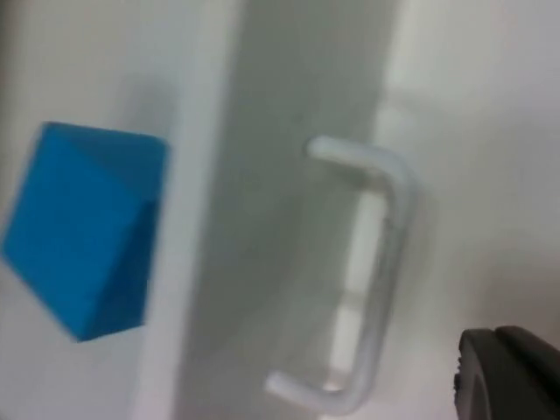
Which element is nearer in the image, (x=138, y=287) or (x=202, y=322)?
(x=202, y=322)

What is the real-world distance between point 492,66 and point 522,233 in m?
0.045

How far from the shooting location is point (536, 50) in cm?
13.8

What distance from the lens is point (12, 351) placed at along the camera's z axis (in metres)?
0.262

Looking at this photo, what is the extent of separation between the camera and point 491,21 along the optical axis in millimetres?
146

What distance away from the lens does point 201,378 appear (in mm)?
117

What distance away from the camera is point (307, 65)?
12.8 centimetres

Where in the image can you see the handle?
[384,280]

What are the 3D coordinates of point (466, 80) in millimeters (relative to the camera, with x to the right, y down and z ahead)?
(51, -38, 149)

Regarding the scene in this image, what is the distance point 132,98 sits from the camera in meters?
0.215

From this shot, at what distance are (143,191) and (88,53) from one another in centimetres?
11.0

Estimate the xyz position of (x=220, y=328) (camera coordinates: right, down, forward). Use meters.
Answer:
(-0.014, 0.024, 0.119)

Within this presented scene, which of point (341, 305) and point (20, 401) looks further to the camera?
point (20, 401)

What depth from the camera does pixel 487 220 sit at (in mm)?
144

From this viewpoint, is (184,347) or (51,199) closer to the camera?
(184,347)

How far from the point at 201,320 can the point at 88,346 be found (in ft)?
0.450

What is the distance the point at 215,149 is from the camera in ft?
0.343

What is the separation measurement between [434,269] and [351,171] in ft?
0.121
